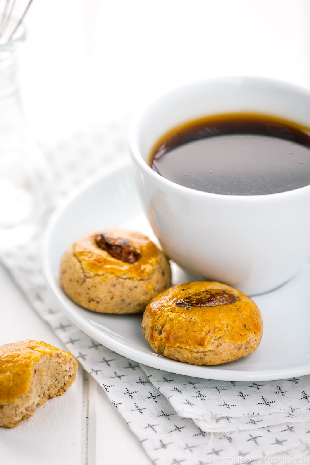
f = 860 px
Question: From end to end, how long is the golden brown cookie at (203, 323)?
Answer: 0.044 m

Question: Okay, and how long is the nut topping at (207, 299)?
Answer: 0.022 m

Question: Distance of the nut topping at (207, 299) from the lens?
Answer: 0.323 m

